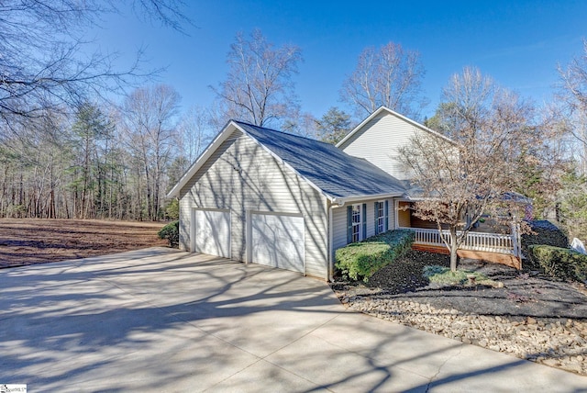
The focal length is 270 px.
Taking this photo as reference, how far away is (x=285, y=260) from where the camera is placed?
9.03 metres

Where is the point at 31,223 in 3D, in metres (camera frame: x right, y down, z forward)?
(-17.71, 1.83, 18.33)

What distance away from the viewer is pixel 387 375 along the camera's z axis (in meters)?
3.73

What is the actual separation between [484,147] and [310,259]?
6133mm

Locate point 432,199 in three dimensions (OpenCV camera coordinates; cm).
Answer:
(442, 10, 862)

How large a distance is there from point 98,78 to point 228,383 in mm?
6007

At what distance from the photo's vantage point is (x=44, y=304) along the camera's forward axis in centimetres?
612

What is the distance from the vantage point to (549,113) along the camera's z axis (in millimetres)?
16891

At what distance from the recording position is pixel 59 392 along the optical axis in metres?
3.34

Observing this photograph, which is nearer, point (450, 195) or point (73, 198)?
point (450, 195)

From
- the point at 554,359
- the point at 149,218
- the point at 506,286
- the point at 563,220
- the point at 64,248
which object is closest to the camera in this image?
the point at 554,359

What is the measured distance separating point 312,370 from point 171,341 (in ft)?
8.12

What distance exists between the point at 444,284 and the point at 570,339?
283 cm

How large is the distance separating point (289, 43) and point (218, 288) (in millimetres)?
20725

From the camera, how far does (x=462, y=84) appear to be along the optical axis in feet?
69.5

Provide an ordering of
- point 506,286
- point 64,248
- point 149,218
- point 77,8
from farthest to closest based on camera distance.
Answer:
point 149,218 > point 64,248 > point 506,286 > point 77,8

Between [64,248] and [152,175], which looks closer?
[64,248]

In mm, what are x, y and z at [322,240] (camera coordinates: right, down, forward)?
(856, 1290, 8023)

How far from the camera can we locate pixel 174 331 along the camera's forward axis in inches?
195

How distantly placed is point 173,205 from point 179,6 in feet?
66.7

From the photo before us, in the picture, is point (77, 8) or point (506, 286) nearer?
point (77, 8)

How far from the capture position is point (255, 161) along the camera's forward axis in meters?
9.56

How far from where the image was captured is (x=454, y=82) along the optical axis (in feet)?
70.6
